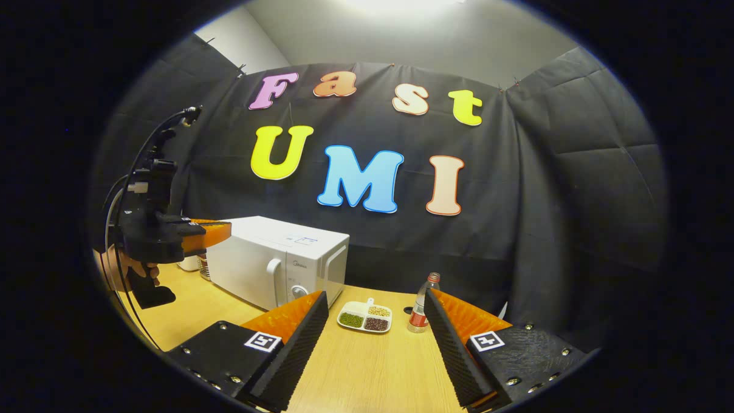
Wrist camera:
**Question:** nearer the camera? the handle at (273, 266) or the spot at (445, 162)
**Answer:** the handle at (273, 266)

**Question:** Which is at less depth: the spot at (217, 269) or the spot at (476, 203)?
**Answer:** the spot at (217, 269)

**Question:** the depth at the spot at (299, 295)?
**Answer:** 38.7 centimeters

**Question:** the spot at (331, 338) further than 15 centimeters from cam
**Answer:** yes

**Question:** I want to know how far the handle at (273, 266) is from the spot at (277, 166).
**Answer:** 65.7 centimeters

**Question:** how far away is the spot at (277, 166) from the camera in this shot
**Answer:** 86.7 centimeters

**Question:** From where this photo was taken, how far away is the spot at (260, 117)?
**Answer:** 88.9 centimeters

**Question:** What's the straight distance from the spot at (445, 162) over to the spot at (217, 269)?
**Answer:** 98.6 centimeters

